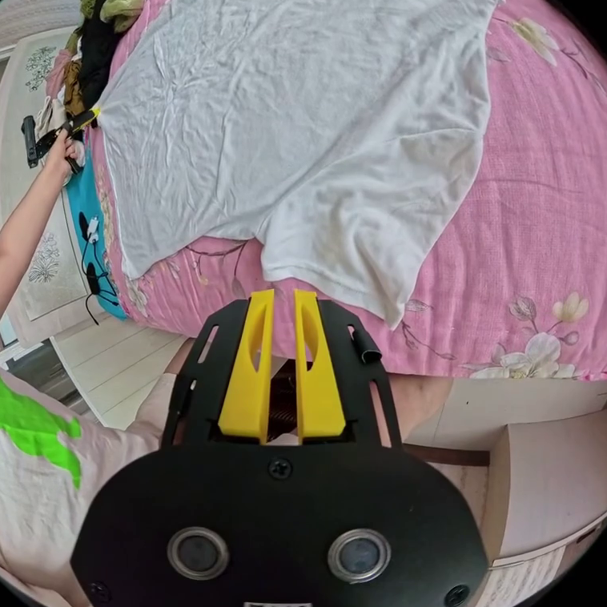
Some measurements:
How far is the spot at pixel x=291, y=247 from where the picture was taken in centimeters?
Roughly 22.3 centimetres
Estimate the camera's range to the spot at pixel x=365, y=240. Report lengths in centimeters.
Roughly 18.8 centimetres
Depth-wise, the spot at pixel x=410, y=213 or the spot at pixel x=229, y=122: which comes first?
The spot at pixel x=410, y=213
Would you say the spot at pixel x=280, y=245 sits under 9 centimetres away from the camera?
No
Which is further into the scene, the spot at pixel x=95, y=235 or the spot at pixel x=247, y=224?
The spot at pixel x=95, y=235
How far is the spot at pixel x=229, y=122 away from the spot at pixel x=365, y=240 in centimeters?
Roughly 21.2 centimetres
